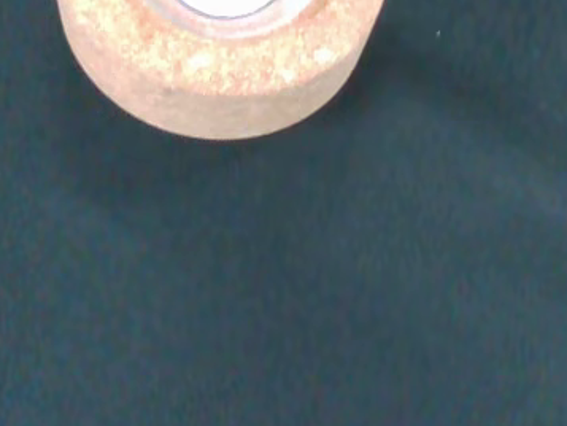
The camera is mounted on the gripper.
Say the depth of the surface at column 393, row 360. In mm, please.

231 millimeters

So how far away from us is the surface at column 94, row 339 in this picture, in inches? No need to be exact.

9 inches

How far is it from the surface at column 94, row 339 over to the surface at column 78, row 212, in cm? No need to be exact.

3 centimeters

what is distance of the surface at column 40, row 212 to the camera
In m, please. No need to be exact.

0.23 meters

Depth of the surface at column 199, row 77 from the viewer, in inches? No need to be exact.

8 inches

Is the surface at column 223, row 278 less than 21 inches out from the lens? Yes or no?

yes

